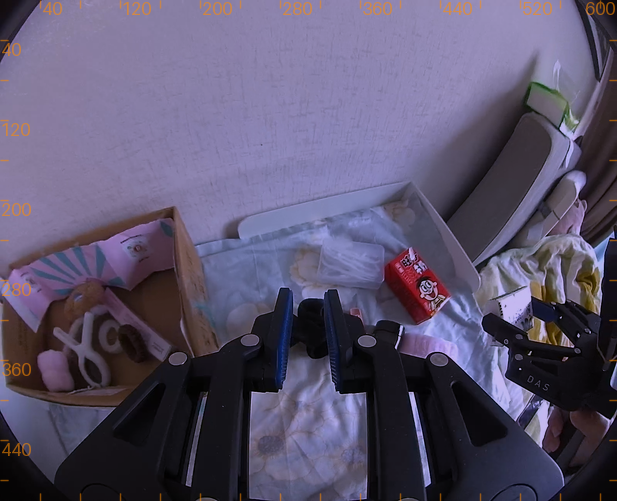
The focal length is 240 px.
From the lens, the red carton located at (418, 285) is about 28 centimetres away.
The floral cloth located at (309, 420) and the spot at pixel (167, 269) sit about 27 centimetres from each other.
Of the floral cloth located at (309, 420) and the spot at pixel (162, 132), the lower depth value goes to the spot at pixel (162, 132).
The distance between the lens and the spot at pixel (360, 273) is 30 centimetres.
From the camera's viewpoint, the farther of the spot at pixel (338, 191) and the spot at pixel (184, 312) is the spot at pixel (338, 191).
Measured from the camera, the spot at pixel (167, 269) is 29 centimetres away.
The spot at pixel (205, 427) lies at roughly 4 centimetres from the camera.
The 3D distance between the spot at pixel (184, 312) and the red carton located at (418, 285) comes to 27 centimetres.
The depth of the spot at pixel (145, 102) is 14 centimetres.
